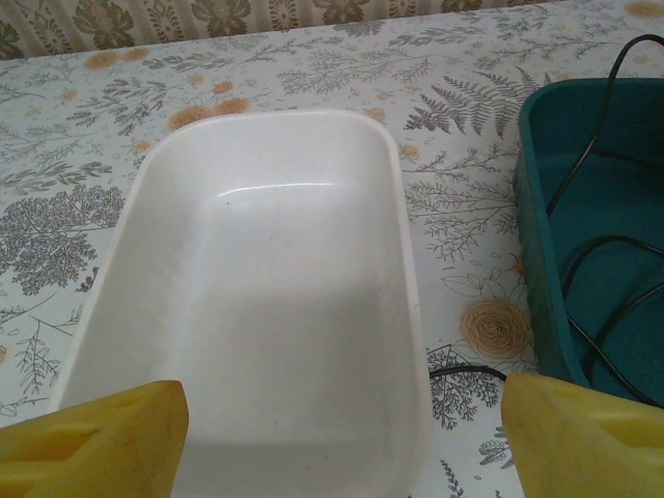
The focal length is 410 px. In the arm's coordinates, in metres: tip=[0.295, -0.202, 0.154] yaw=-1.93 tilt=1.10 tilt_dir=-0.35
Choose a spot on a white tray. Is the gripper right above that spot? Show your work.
White tray: at (254, 284)
Spot straight below the gripper: (353, 480)
Error right in the image ~ -0.062 m
Error up in the image ~ 0.118 m
Image right, in the arm's axes = (cos(yaw), sin(yaw)) = (cos(-1.93), sin(-1.93)) = (-0.352, -0.936)
Image up, in the arm's axes = (-sin(yaw), cos(yaw)) = (0.936, -0.352)
Move = error right * image right + error up * image up = -0.062 * (-0.352, -0.936) + 0.118 * (0.936, -0.352) = (0.132, 0.016) m
Goal = tip + move = (0.295, -0.202) + (0.132, 0.016) = (0.427, -0.186) m
Distance to move = sqrt(0.132**2 + 0.016**2) = 0.133 m
Lined up (within 0.02 m)? 0.133 >= 0.02, so no
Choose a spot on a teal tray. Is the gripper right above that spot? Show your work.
Teal tray: at (614, 197)
Spot straight below the gripper: (353, 480)
Error right in the image ~ 0.195 m
Error up in the image ~ 0.174 m
Image right, in the arm's axes = (cos(yaw), sin(yaw)) = (cos(-1.93), sin(-1.93)) = (-0.352, -0.936)
Image up, in the arm's axes = (-sin(yaw), cos(yaw)) = (0.936, -0.352)
Move = error right * image right + error up * image up = 0.195 * (-0.352, -0.936) + 0.174 * (0.936, -0.352) = (0.094, -0.244) m
Goal = tip + move = (0.295, -0.202) + (0.094, -0.244) = (0.389, -0.446) m
Distance to move = sqrt(0.094**2 + (-0.244)**2) = 0.261 m
Lined up (within 0.02 m)? 0.261 >= 0.02, so no
